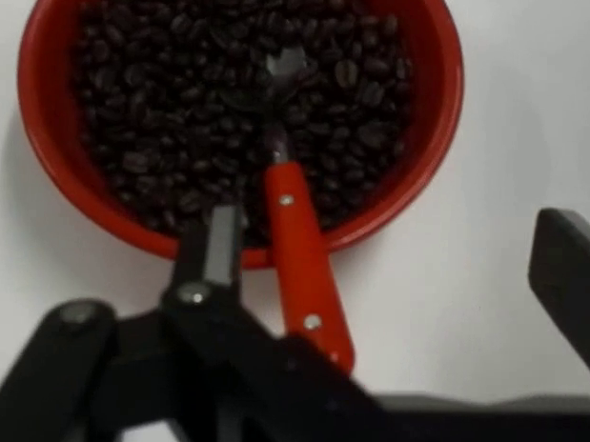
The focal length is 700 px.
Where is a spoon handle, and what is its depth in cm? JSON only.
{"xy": [315, 317], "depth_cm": 17.6}
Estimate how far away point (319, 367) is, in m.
0.096
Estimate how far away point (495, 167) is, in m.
0.305
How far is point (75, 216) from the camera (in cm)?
29.5
